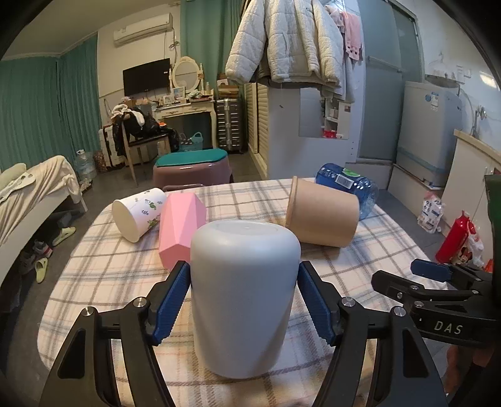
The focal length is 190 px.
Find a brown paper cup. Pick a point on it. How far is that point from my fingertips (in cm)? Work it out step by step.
Where the fingertips would meet: pixel (243, 264), depth ≈ 13.1 cm
Brown paper cup: pixel (322, 216), depth ≈ 20.6 cm
Ahead = object depth − fingertip depth = 20.6 − 13.1 = 7.5 cm
Right of the fingertips ≈ 9.0 cm
Down from the fingertips ≈ -3.2 cm
Distance = √(ahead² + right² + down²) = √(7.5² + 9.0² + (-3.2)²) = 12.1 cm
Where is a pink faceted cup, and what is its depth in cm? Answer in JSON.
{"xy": [179, 229], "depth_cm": 20.8}
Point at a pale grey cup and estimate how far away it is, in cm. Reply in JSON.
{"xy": [244, 297], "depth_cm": 8.5}
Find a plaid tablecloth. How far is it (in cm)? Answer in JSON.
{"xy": [103, 269], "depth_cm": 21.6}
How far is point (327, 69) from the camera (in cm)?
69.7
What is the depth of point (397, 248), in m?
0.23
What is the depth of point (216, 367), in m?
0.09
